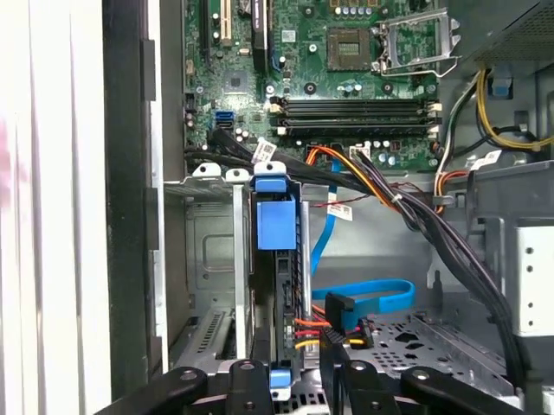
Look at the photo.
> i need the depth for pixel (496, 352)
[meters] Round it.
0.26 m
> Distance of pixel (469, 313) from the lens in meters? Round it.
0.29 m
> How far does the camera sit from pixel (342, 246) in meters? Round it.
0.35 m
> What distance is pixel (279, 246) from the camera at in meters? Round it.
0.19 m
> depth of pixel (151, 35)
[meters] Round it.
0.18 m
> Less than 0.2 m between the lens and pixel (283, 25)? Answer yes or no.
No
